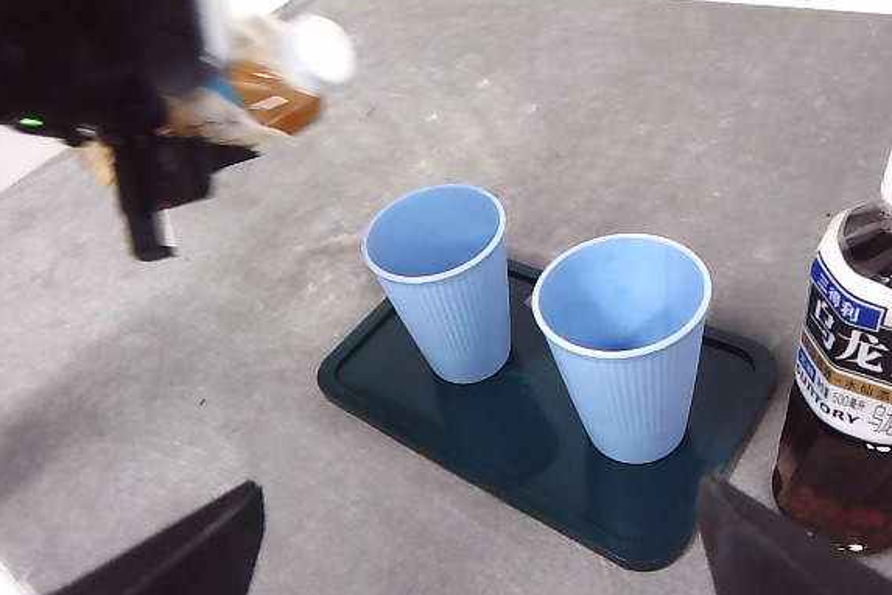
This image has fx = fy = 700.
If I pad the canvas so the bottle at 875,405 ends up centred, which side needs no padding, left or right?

Left

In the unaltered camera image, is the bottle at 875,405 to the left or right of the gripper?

Right

